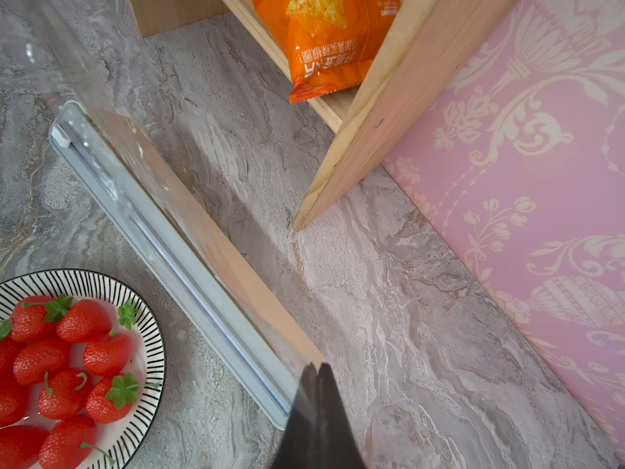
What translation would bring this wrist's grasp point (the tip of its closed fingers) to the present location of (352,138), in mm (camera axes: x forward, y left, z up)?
(101, -29, 117)

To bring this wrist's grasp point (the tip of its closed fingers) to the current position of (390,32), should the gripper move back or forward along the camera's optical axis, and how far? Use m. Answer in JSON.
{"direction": "forward", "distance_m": 0.039}

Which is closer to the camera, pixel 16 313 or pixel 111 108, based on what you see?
pixel 16 313

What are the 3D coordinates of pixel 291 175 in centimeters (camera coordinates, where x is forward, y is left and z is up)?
(42.0, 3.2, 8.9)

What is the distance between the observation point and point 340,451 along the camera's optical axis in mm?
61

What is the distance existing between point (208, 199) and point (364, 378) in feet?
1.03

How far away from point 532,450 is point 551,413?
0.07 metres

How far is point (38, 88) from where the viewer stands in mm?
352

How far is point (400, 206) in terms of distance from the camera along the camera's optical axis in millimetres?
459

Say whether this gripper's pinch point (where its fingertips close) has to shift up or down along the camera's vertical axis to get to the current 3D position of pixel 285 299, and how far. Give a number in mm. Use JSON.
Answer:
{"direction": "down", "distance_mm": 33}

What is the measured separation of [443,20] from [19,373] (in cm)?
41.1

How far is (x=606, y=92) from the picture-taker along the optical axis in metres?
0.24

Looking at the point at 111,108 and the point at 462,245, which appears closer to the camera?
the point at 111,108

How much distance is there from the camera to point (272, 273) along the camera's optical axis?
0.37 m

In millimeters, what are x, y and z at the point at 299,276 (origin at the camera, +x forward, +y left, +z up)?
(374, 18, -56)

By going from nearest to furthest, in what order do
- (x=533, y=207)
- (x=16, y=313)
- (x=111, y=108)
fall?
1. (x=16, y=313)
2. (x=533, y=207)
3. (x=111, y=108)

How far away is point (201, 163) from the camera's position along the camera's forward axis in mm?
385

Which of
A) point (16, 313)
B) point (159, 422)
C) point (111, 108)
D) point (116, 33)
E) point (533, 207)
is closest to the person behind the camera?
point (16, 313)

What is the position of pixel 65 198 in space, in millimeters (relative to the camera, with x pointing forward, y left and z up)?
(324, 304, 41)

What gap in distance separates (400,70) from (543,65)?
22.4cm

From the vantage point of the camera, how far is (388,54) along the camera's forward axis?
14.2 centimetres

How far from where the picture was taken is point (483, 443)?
0.38 m

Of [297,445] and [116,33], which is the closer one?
[297,445]

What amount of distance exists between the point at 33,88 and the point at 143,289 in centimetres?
29.9

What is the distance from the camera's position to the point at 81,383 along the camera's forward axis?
0.25 metres

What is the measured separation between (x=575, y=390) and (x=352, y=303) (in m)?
0.41

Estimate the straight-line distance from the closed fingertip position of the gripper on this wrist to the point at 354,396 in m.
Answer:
0.30
